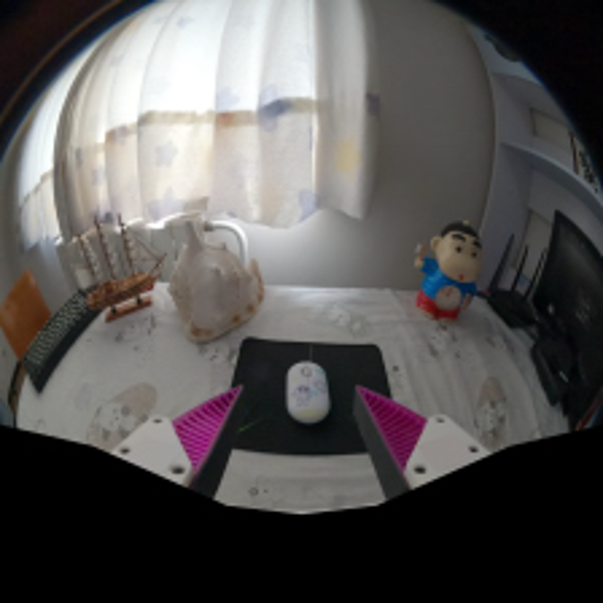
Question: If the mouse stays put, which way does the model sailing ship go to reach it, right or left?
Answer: right

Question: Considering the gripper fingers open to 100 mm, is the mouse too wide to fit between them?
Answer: no

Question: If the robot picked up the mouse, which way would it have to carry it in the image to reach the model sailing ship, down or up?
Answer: up

